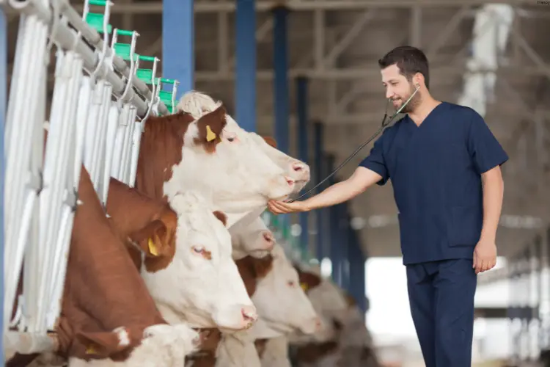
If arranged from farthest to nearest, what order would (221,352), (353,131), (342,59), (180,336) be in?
(353,131) → (342,59) → (221,352) → (180,336)

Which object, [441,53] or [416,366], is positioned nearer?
[441,53]

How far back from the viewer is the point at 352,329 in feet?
64.8

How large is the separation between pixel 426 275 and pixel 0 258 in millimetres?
2814

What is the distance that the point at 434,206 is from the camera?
656 centimetres

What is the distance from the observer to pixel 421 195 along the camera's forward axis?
6633 millimetres

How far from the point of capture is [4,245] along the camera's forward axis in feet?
13.8

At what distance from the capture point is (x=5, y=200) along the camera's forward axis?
4505 millimetres

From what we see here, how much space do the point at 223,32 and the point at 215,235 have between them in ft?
57.9

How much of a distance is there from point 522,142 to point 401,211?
3343 centimetres

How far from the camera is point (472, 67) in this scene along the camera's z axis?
1045 inches

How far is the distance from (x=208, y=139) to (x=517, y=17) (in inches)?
754

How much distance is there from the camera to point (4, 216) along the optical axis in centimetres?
437

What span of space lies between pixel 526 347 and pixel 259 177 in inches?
2266

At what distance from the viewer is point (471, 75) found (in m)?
30.6

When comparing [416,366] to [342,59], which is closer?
[342,59]

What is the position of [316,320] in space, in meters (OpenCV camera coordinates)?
(0.30, 1.00, 10.98)

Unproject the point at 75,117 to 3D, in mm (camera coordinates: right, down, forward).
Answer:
(-738, -242, 5527)

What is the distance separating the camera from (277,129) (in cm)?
2013

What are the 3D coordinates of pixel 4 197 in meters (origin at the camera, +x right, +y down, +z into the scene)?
(-0.79, 0.04, 4.38)

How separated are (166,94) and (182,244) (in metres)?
2.73

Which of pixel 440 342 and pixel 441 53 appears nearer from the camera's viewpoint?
pixel 440 342

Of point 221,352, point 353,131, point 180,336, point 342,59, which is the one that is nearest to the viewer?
point 180,336
